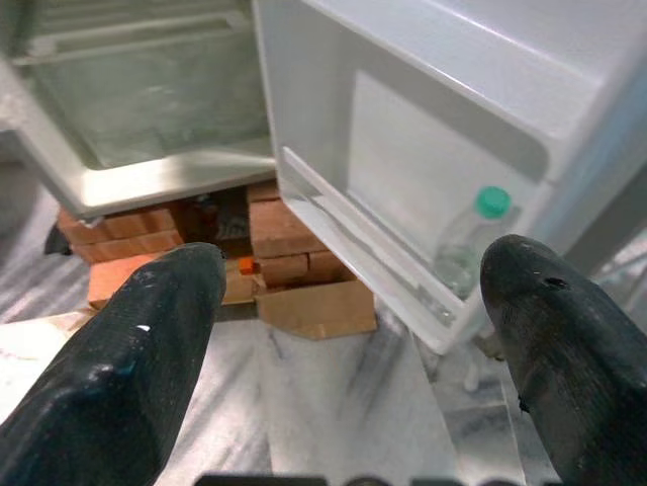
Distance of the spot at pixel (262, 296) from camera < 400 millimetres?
No

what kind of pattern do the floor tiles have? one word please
marbled

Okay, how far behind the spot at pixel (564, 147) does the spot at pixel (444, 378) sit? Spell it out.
Five hundred thirty-four millimetres

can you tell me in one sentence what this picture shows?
two dark gripper fingers are in front of an open fridge propped up on bricks, with a clear green-capped bottle in the door shelf.

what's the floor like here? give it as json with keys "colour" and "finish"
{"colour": "white and grey", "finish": "shiny"}

